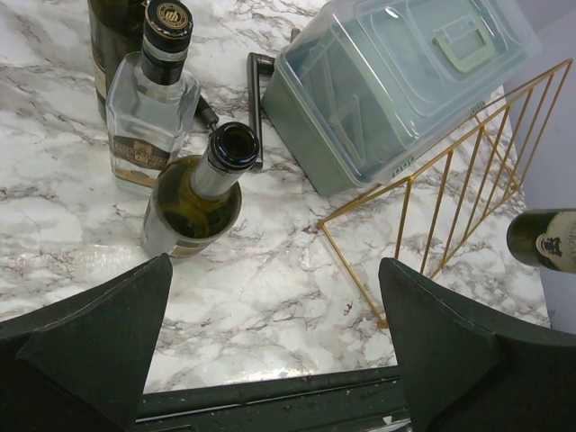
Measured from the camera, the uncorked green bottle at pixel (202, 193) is 24.6 cm away.
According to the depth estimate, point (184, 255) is 36.6 cm from the camera.
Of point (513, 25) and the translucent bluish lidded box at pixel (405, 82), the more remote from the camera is point (513, 25).
